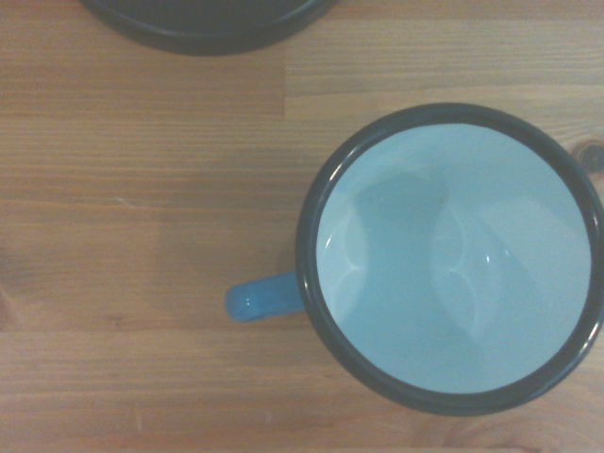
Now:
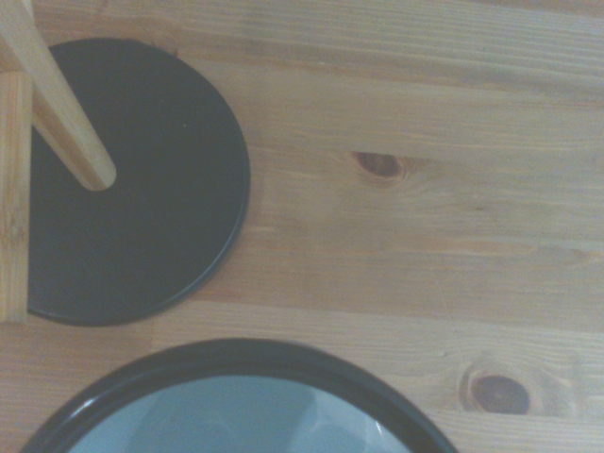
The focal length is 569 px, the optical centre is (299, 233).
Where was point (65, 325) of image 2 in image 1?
[185, 55]
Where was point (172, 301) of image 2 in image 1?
[304, 13]
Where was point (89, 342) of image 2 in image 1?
[213, 73]
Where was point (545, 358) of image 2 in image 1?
out of view
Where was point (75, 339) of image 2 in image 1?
[198, 70]
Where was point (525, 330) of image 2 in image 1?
out of view
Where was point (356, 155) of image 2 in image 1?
out of view
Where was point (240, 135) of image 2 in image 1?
out of view
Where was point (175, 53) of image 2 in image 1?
out of view
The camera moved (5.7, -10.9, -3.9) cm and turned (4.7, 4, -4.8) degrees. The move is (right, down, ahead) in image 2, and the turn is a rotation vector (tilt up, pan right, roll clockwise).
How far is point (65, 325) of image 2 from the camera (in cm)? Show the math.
In image 1: (185, 55)
Lens distortion: small
Corrected for the turn = (185, 55) rotated by (-4.7, -4, 4.8) degrees = (160, 92)
Disparity in y = 92 - 325 = -233 px
Pixels from centre = 92 - 233 = -141 px
Depth = (focal length * move down - pixels from centre * move ahead) / disparity = (569 * (-10.9) - (-141) * (-3.9)) / (-233) = (-6202.1 - 549.9) / (-233) = -6752 / (-233) = 29.0 cm
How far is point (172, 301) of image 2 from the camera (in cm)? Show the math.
In image 1: (304, 13)
Lens distortion: small
Corrected for the turn = (304, 13) rotated by (-4.7, -4, 4.8) degrees = (281, 64)
Disparity in y = 64 - 301 = -237 px
Pixels from centre = 64 - 233 = -169 px
Depth = (focal length * move down - pixels from centre * move ahead) / disparity = (569 * (-10.9) - (-169) * (-3.9)) / (-237) = (-6202.1 - 659.1) / (-237) = -6861.2 / (-237) = 29.0 cm
